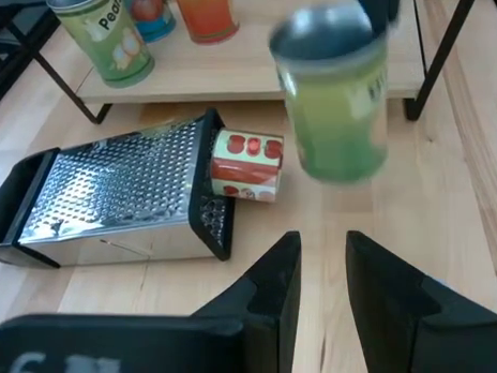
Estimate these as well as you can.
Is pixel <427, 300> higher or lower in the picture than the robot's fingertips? Lower.
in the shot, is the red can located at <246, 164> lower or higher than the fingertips Higher.
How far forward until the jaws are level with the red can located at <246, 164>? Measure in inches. 7.4 in.
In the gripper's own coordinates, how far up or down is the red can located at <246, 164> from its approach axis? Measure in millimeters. 31 mm down.
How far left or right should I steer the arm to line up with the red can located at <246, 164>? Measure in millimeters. 47 mm to the left.
